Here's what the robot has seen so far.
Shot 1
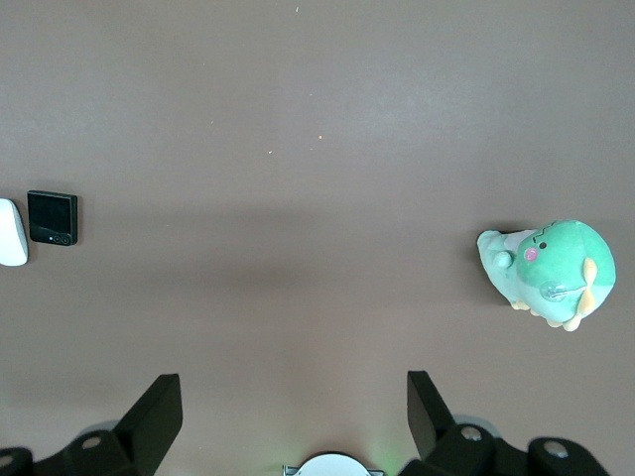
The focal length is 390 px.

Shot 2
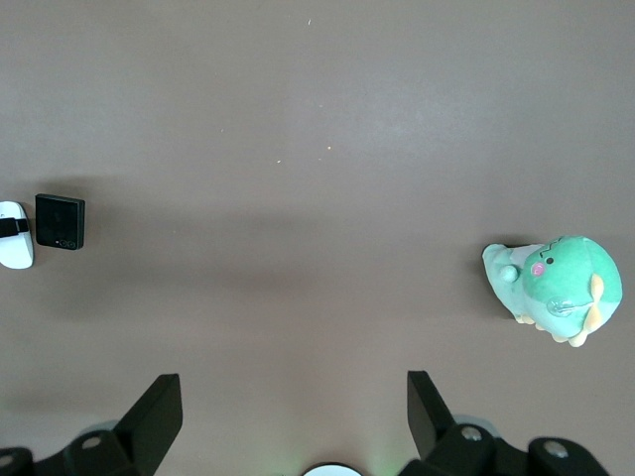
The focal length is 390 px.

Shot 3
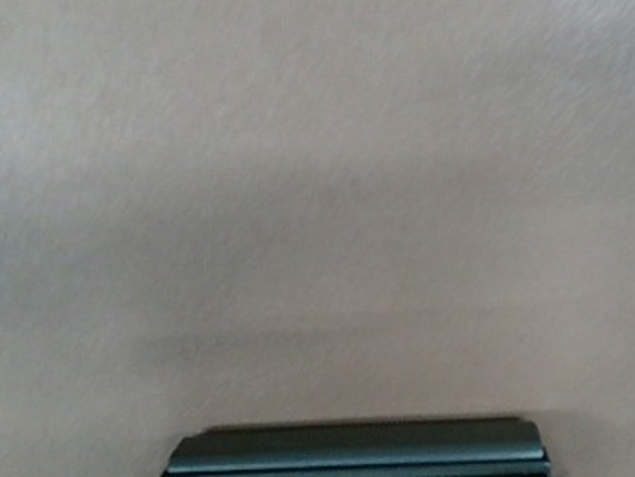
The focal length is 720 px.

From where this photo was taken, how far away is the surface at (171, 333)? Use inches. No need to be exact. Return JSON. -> {"answer_in": 6}
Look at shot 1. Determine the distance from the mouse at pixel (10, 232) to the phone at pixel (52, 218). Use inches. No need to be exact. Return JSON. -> {"answer_in": 3}
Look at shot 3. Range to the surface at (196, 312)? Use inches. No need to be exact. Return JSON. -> {"answer_in": 6}
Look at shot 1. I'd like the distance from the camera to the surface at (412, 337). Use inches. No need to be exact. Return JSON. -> {"answer_in": 26}
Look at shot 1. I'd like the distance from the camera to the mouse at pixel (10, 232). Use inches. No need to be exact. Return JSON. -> {"answer_in": 24}
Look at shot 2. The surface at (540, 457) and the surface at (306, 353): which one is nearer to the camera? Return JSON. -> {"answer": "surface at (540, 457)"}
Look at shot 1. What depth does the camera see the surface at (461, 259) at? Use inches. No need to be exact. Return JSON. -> {"answer_in": 24}
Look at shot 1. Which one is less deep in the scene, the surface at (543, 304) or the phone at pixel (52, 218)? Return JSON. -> {"answer": "surface at (543, 304)"}
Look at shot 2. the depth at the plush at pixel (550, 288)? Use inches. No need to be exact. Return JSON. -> {"answer_in": 18}
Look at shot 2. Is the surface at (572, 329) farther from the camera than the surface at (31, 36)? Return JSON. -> {"answer": false}
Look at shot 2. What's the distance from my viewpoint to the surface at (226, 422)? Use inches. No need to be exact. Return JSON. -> {"answer_in": 28}
